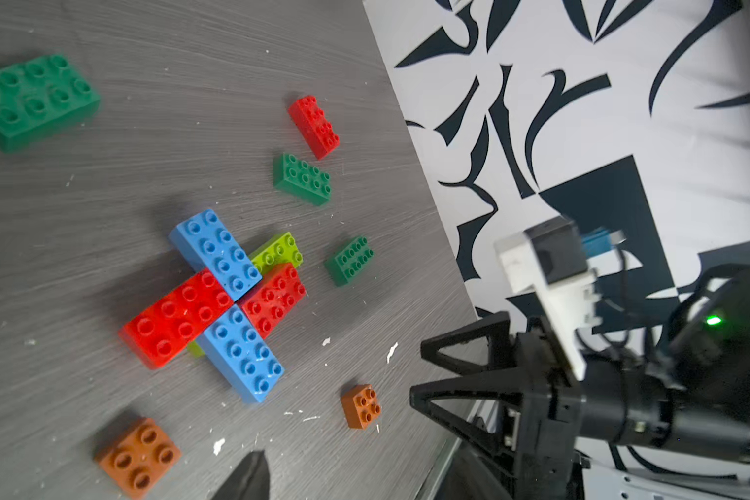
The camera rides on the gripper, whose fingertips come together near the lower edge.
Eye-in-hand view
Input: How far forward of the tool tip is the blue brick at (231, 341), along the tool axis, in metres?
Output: Close to 0.133 m.
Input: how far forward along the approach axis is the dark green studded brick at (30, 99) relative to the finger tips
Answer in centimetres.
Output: 16.1 cm or so.
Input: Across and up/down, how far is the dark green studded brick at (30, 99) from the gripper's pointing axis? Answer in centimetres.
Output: It's 19.3 cm to the left and 9.1 cm up.
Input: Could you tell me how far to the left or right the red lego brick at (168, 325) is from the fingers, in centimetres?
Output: 11.8 cm to the left, approximately.
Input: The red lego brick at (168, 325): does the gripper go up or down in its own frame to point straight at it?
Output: For pointing at the red lego brick at (168, 325), the required vertical shift in the end effector's frame is down.
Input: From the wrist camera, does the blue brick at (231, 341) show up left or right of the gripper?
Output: left
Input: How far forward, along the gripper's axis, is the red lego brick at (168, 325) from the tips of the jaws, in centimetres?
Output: About 11.4 cm.
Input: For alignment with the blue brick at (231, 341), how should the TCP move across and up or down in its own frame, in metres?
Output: The in-plane displacement from the gripper axis to the blue brick at (231, 341) amounts to 0.088 m to the left and 0.054 m down.
